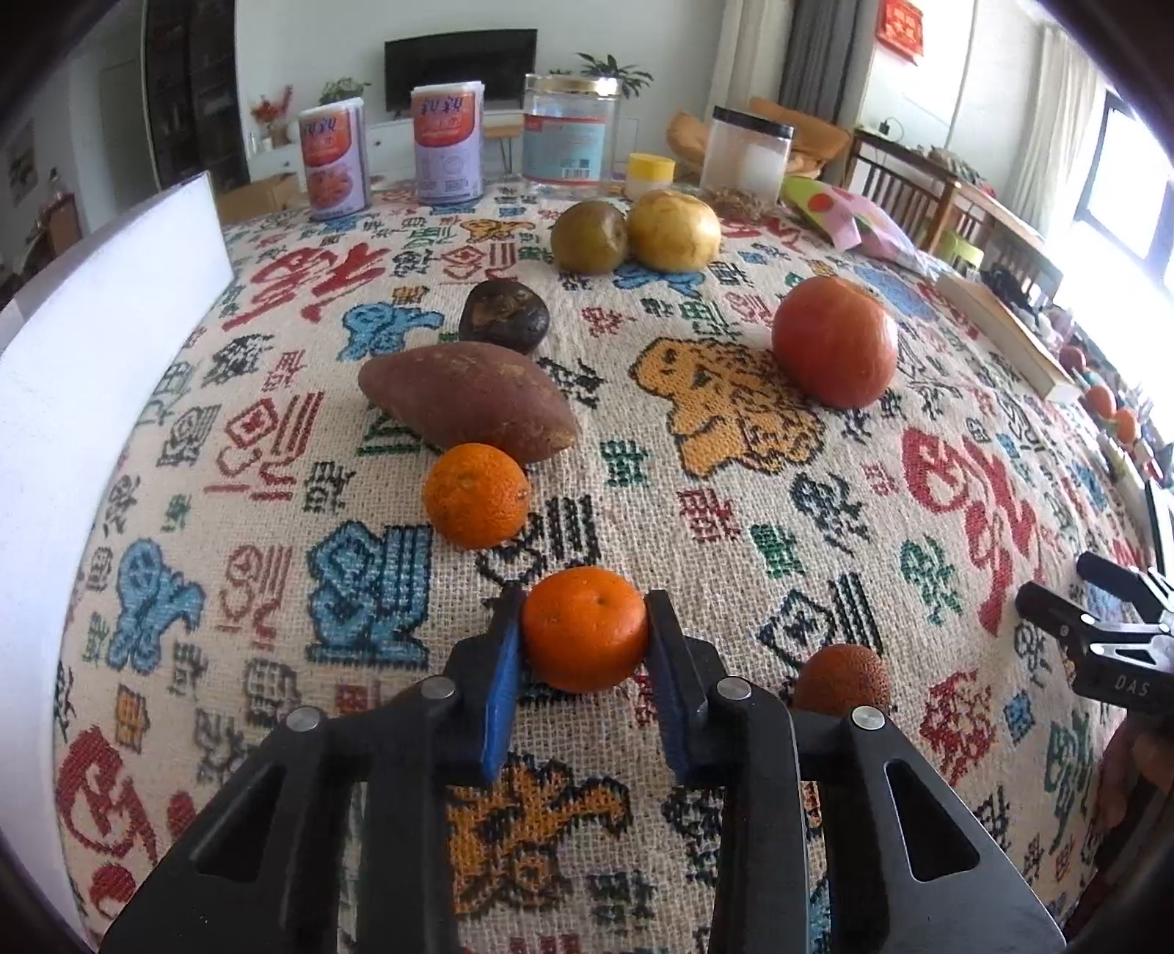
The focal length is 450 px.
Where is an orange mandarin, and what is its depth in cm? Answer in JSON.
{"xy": [585, 628], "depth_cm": 9.9}
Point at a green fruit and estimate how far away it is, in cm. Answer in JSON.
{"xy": [589, 237], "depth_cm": 23.1}
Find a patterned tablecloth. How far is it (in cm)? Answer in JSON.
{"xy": [734, 514], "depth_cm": 15.2}
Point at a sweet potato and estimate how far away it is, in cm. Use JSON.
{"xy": [470, 401], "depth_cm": 13.6}
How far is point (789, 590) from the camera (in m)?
0.135
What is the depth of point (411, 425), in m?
0.148
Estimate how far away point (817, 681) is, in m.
0.097
